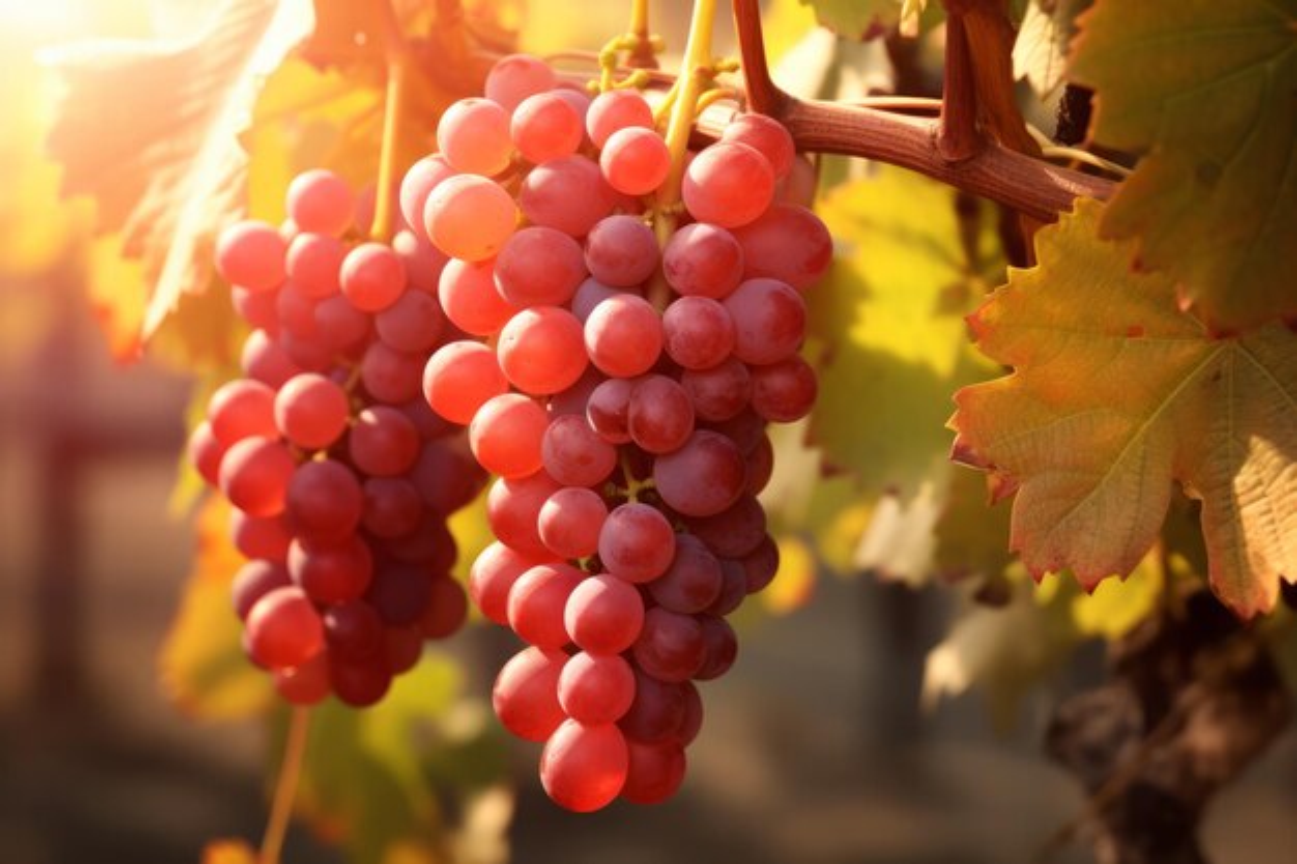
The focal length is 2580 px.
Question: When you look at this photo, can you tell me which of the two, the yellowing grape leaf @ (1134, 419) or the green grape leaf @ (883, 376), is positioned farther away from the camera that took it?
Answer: the green grape leaf

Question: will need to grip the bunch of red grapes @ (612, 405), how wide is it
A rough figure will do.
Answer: about 4 in

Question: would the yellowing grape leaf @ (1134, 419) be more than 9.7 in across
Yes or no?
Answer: no

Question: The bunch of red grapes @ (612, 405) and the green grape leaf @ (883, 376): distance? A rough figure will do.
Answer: about 9 in

